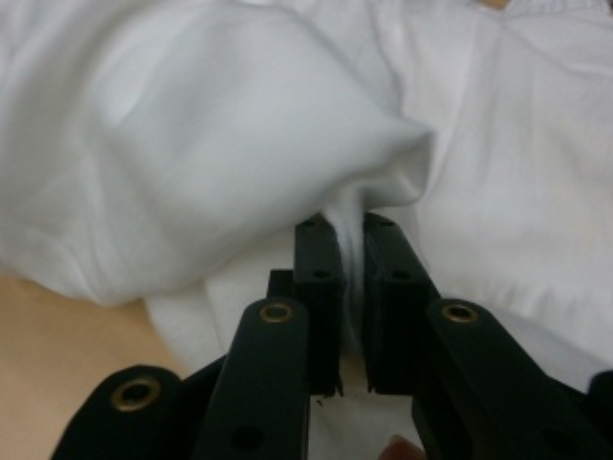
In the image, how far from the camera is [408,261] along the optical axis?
85 mm

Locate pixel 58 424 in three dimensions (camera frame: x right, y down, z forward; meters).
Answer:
(-0.098, 0.077, 0.162)

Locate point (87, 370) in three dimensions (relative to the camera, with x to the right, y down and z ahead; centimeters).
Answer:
(-9.2, 5.9, 17.3)

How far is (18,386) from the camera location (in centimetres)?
17.0

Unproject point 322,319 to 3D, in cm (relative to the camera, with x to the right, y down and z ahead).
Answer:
(0.3, 1.7, 7.9)

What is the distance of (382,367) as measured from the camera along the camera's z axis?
8.1cm

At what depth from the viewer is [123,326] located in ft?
0.597

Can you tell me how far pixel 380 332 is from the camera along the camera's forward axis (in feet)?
0.264

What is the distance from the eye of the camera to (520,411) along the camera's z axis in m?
0.051

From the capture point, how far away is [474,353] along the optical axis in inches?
2.44

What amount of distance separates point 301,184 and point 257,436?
2.63 inches

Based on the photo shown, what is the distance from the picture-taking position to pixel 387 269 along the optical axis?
0.082 m

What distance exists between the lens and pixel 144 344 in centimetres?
17.8
